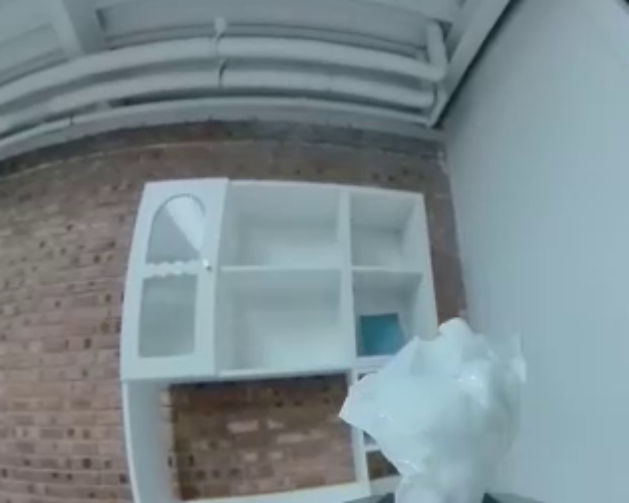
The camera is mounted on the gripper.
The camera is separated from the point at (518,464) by 30.6 in.
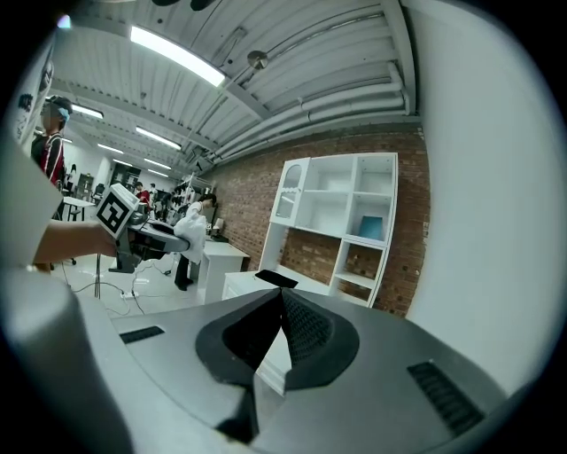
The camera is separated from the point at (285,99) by 56.7 in.
